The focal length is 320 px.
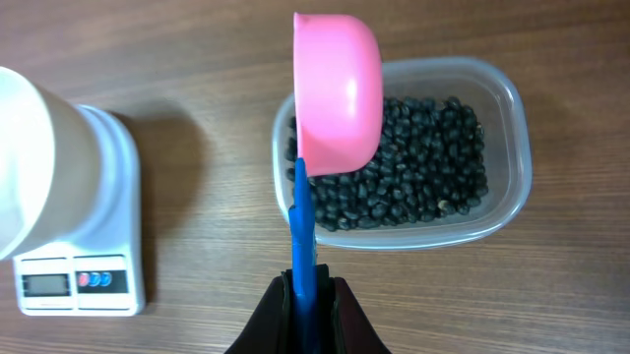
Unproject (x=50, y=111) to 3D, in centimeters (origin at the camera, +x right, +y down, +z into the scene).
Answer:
(-20.4, -5.1, 24.7)

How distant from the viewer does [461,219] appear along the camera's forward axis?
0.225 m

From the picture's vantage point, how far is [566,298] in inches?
9.31

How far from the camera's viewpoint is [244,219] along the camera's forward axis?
30.6 cm

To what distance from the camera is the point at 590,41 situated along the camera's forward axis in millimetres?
248

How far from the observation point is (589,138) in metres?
0.242

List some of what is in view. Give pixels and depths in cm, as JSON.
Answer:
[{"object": "beans", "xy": [423, 168], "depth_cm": 23.2}, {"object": "scoop", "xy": [338, 93], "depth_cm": 11.5}, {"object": "tub", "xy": [510, 108], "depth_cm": 19.0}]

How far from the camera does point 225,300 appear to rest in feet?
0.995

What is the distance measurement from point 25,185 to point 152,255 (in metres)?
0.149

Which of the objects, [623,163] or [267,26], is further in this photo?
[267,26]

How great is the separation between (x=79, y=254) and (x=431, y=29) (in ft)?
1.323

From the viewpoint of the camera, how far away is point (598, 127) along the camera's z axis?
0.792 ft

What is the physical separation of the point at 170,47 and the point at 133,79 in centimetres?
5.6

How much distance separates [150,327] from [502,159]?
1.150ft

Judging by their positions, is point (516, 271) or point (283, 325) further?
point (516, 271)

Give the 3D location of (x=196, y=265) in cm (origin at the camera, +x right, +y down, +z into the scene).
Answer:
(-11.4, 8.8, 31.4)

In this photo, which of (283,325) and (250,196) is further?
(250,196)

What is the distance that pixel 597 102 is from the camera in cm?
24.3
